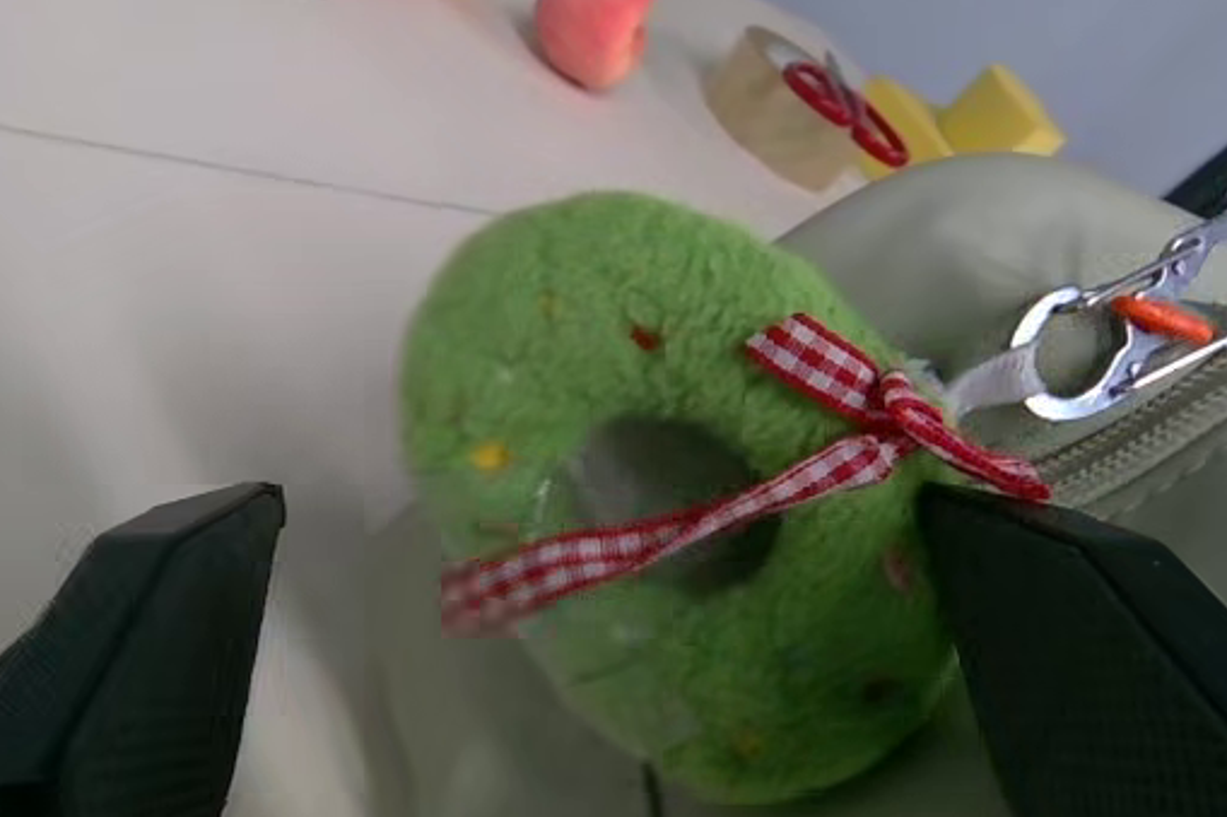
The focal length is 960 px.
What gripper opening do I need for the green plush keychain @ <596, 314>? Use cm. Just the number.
7.2

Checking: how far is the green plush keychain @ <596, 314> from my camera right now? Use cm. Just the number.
10.3

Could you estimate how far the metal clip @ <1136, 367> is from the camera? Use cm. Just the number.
11.3

